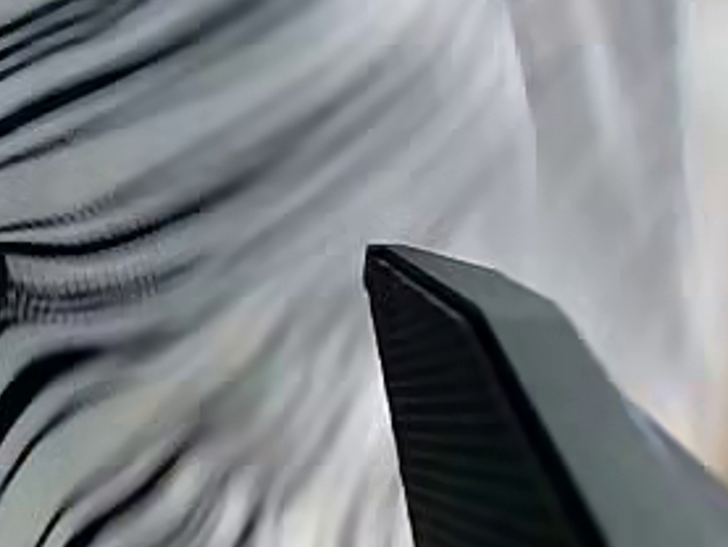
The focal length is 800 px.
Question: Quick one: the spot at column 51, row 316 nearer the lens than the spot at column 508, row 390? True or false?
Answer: False

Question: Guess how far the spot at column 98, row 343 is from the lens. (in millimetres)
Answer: 96 mm

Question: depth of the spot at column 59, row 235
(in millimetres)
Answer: 87 mm

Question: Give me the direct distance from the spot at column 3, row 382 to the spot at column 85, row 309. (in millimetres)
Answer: 13 mm

